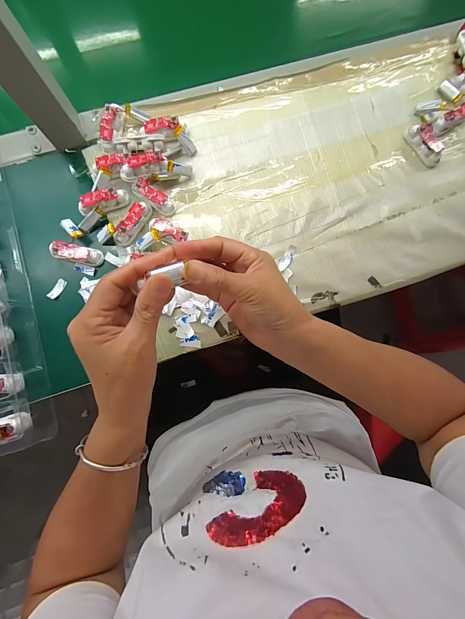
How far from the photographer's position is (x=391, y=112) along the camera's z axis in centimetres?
38.2

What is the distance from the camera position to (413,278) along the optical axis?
14.45 inches

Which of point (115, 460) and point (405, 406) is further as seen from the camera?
point (405, 406)

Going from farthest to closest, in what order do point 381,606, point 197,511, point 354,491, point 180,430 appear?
1. point 180,430
2. point 197,511
3. point 354,491
4. point 381,606

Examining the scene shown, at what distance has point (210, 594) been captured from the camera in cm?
18.9

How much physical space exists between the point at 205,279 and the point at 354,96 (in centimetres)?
37.2

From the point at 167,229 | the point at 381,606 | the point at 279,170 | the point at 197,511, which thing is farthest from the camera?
the point at 279,170

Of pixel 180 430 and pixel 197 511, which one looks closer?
pixel 197 511

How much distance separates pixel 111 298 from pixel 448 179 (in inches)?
18.17

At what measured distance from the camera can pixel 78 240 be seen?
351 mm

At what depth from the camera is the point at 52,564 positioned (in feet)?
0.796

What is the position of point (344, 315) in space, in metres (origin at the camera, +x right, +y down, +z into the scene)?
(0.475, 0.024, 1.149)

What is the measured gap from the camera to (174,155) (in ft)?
1.189

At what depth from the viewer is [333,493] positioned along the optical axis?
236 millimetres

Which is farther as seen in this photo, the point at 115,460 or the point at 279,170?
the point at 279,170

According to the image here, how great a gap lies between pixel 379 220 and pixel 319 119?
0.538 ft

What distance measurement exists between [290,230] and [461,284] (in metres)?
0.732

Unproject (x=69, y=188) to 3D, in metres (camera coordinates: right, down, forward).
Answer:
(-0.212, -0.157, 0.352)

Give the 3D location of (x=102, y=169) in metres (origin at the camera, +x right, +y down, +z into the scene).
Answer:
(-0.159, -0.171, 0.332)

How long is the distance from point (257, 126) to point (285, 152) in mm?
53

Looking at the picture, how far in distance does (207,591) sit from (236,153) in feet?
1.460

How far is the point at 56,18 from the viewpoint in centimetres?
54.8

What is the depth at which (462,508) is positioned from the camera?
199mm
